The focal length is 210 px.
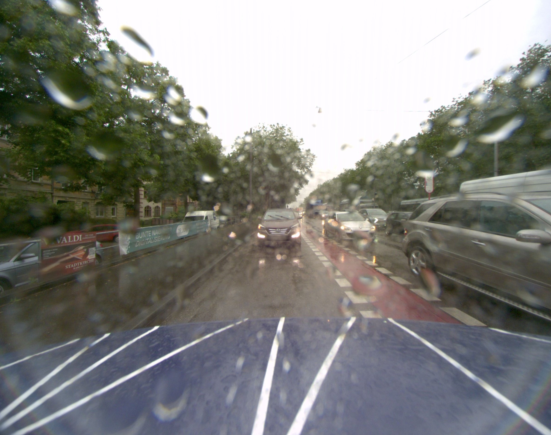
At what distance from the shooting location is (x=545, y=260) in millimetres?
2206

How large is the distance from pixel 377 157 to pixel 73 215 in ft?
216

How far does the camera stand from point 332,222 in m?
10.6

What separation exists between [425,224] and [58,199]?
118 ft

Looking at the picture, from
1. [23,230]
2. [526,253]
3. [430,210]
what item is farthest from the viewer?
[23,230]

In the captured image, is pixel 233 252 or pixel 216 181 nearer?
pixel 233 252

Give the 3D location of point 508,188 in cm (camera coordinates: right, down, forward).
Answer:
(626, -77, 538)

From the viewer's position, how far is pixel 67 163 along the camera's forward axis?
8.10 m

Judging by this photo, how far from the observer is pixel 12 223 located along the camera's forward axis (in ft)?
51.2

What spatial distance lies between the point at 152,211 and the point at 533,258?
1987 inches

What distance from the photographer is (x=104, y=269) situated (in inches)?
222

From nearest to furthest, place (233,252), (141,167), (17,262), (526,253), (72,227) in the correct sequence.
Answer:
(526,253) → (17,262) → (233,252) → (141,167) → (72,227)

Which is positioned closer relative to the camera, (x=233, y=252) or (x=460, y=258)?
(x=460, y=258)

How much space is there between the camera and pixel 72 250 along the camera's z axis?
4.72 metres

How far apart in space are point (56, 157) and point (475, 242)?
12.4 m

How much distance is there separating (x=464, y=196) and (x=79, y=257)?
11.0 metres

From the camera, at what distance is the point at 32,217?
16.8m

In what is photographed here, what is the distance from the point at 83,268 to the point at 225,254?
3.76 m

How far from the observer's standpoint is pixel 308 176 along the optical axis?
48709 mm

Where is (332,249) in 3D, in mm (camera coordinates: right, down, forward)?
(2467, 1367, 8985)

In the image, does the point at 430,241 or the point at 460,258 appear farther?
the point at 430,241

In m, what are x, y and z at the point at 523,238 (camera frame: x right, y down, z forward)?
(3.18, 0.28, 2.57)

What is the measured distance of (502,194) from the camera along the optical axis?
18.2 ft
